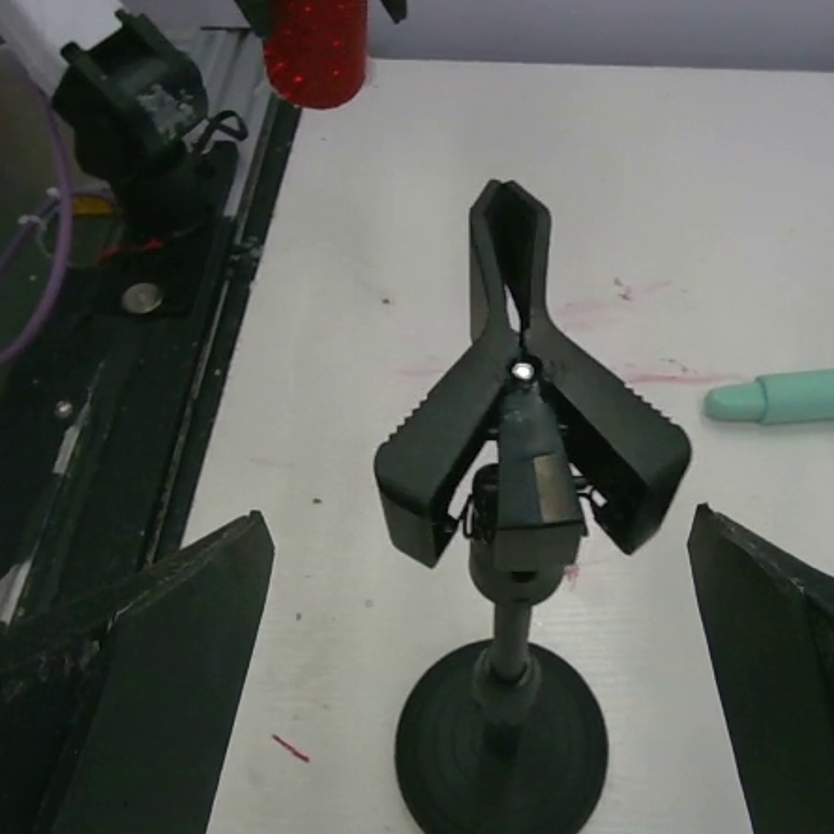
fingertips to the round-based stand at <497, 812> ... 0.26 metres
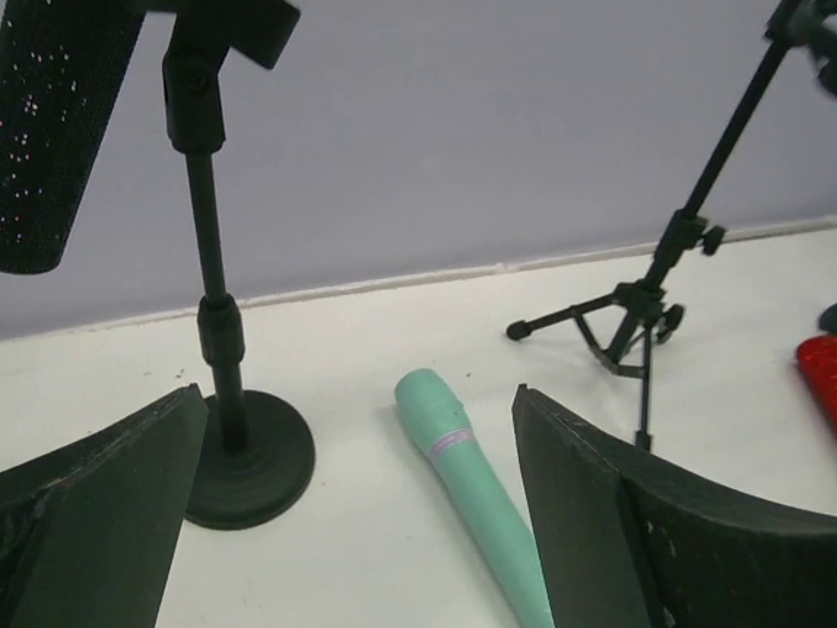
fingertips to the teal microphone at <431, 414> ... 0.26 metres
